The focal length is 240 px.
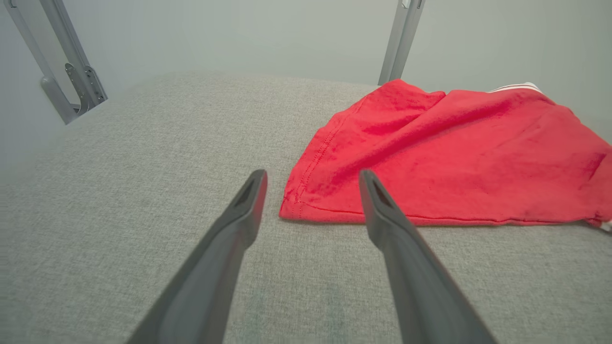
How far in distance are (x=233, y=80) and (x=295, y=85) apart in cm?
10.8

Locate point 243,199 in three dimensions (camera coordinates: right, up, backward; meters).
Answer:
(-0.024, -0.014, -0.088)

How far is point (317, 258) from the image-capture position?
0.166m

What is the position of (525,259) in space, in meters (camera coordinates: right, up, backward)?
(0.167, -0.075, -0.171)

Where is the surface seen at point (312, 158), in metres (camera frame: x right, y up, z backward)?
(0.006, 0.004, -0.224)

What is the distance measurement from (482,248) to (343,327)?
12.4cm

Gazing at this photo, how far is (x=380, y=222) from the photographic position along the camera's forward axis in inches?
3.16

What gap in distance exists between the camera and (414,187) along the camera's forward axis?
213mm

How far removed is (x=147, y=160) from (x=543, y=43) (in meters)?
0.988

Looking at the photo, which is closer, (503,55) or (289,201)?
(289,201)

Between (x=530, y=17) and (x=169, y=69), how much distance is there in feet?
3.492

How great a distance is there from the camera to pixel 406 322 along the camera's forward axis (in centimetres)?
6.1

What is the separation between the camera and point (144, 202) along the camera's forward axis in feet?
0.629

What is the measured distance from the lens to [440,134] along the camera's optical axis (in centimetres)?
27.2

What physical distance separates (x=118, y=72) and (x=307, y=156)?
35.15 inches

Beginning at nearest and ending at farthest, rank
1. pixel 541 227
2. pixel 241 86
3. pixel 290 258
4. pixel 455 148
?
pixel 290 258 < pixel 541 227 < pixel 455 148 < pixel 241 86

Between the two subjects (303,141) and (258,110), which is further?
(258,110)

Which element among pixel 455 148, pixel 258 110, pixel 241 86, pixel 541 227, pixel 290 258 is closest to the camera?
pixel 290 258

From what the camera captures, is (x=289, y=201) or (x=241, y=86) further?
(x=241, y=86)

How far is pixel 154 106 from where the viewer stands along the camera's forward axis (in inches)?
12.36

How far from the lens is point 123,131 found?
26.5 centimetres

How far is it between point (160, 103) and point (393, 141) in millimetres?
311

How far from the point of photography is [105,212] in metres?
0.183
